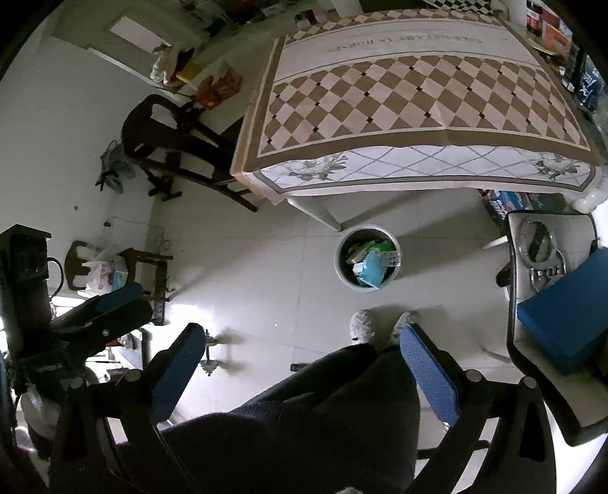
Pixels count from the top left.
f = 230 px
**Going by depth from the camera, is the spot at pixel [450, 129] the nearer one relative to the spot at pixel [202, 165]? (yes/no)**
yes

